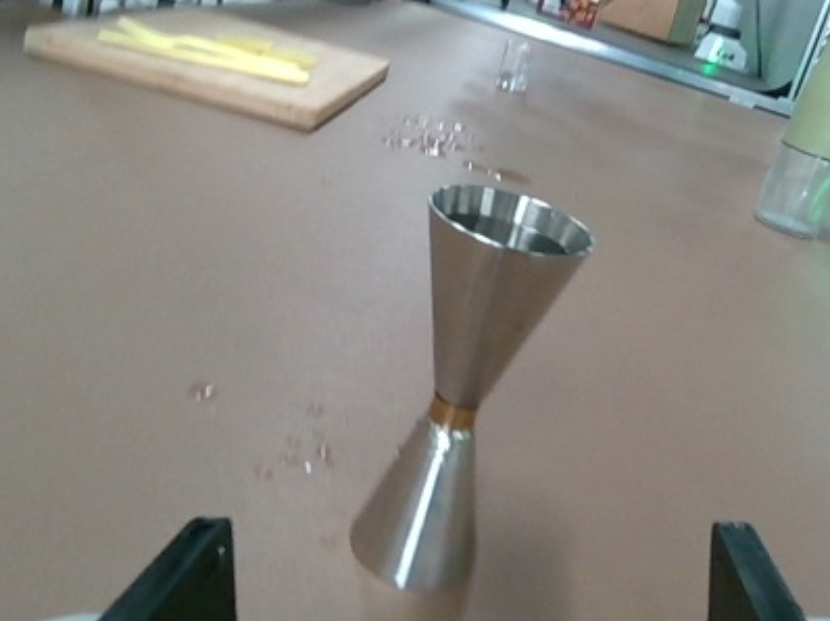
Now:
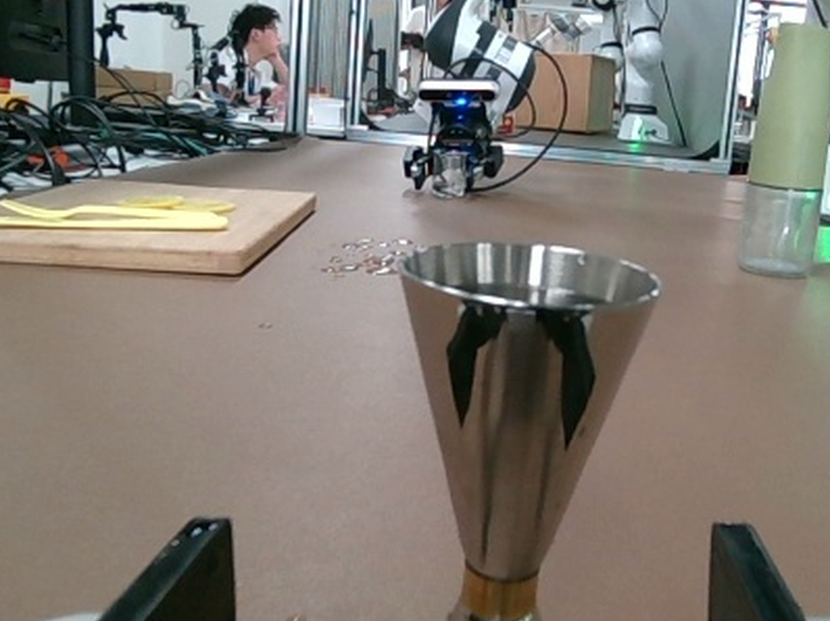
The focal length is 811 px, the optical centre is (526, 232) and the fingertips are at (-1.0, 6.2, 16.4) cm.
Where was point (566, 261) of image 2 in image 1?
[541, 211]
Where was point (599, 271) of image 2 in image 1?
[560, 224]
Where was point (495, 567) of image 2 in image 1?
[451, 390]
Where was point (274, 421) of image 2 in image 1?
[322, 264]
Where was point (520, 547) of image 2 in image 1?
[469, 381]
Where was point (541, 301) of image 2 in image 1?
[517, 236]
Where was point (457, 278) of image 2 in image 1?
[466, 207]
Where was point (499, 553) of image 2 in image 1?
[455, 381]
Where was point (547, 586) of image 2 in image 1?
[486, 420]
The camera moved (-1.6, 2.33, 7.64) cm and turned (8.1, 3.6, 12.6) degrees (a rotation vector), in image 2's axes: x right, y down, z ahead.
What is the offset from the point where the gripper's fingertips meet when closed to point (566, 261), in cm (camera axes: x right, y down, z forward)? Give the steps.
Same point in image 1: (541, 211)
Lens distortion: small
Corrected for the turn = (541, 211) rotated by (-8.1, -3.6, -12.6) degrees = (498, 328)
Shift in x = 498 − 566 = -68 px
Pixels from centre = 498 − 526 = -28 px
Depth = (focal length × move right − pixels from centre × move ahead) / shift = (811 × (-1.6) − (-28) × 7.64) / (-68) = (-1297.6 − (-213.92)) / (-68) = -1083.68 / (-68) = 15.9 cm
Right of the camera = (x − centre x) × depth / focal length = (566 − 526) × 15.9 / 811 = 0.8 cm
Down from the camera = (y − centre y) × depth / focal length = (261 − 232) × 15.9 / 811 = 0.6 cm
Offset = (right, down, depth) − fingertips = (0.8, 0.6, 15.9) − (-1.0, 6.2, 16.4) = (1.8, -5.6, -0.5) cm
Between the fingers? no
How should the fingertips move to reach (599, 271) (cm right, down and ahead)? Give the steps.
Same point in image 1: (560, 224)
Lens distortion: small
Corrected for the turn = (560, 224) rotated by (-8.1, -3.6, -12.6) degrees = (519, 337)
Shift in x = 519 − 599 = -80 px
Pixels from centre = 519 − 526 = -7 px
Depth = (focal length × move right − pixels from centre × move ahead) / shift = (811 × (-1.6) − (-7) × 7.64) / (-80) = (-1297.6 − (-53.48)) / (-80) = -1244.12 / (-80) = 15.6 cm
Right of the camera = (x − centre x) × depth / focal length = (599 − 526) × 15.6 / 811 = 1.4 cm
Down from the camera = (y − centre y) × depth / focal length = (271 − 232) × 15.6 / 811 = 0.8 cm
Offset = (right, down, depth) − fingertips = (1.4, 0.8, 15.6) − (-1.0, 6.2, 16.4) = (2.4, -5.4, -0.8) cm
Between the fingers? no
